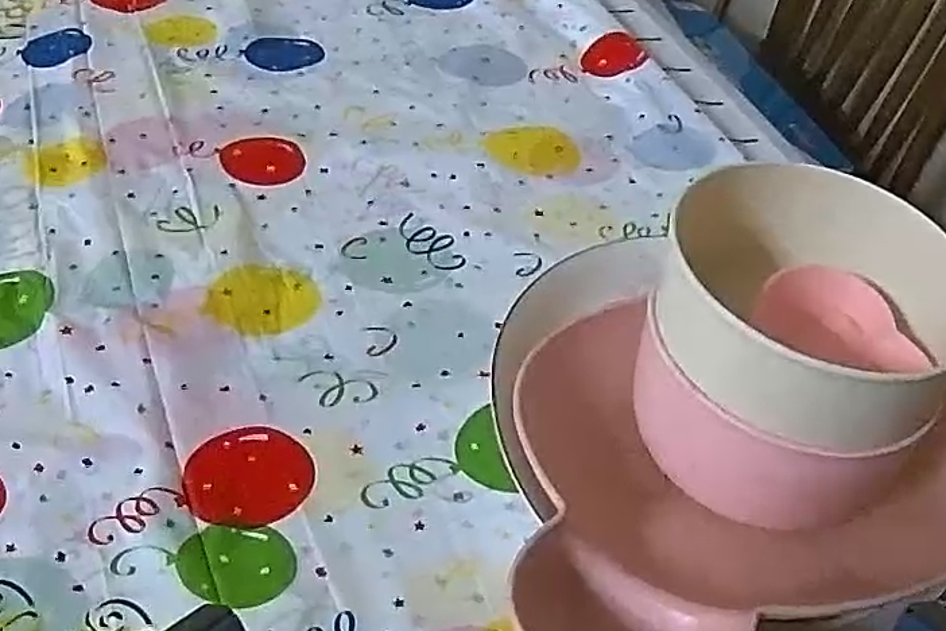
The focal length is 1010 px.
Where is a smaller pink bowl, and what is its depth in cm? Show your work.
Location: (743, 475)
Edges: (634, 384), (877, 497)
Apparent size = sqrt((877 - 634)**2 + (497 - 384)**2) = 268 px
True size ~ 9.5 cm
Distance from the camera = focal length * true size / apparent size = 1010 * 9.5 / 268 = 35.8 cm
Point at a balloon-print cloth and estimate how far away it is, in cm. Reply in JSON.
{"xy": [61, 201], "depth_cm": 43.3}
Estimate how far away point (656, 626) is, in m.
0.313
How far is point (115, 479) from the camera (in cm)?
34.5
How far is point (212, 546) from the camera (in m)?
0.338
